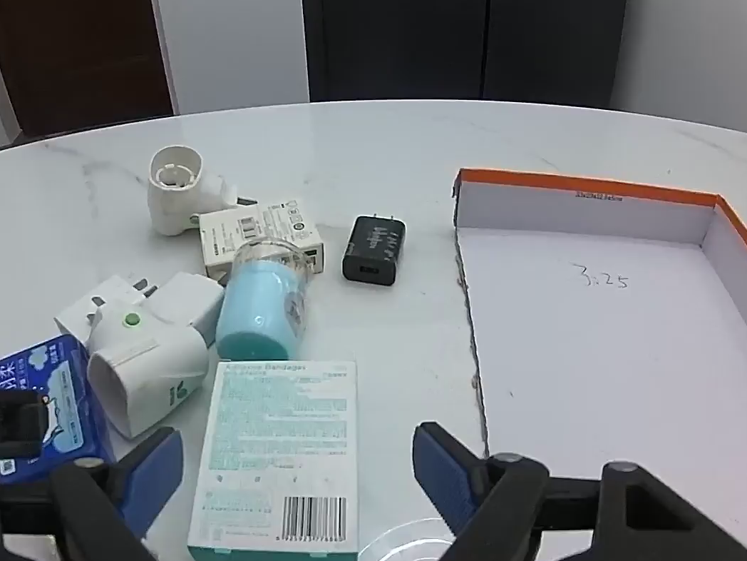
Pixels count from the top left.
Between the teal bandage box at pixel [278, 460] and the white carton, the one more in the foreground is the teal bandage box.
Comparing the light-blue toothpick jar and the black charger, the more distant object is the black charger.
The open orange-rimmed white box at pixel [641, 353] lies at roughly 279 mm from the camera.
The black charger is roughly 34 mm across.
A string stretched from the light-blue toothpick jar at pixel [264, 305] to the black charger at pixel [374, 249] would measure 95 mm.
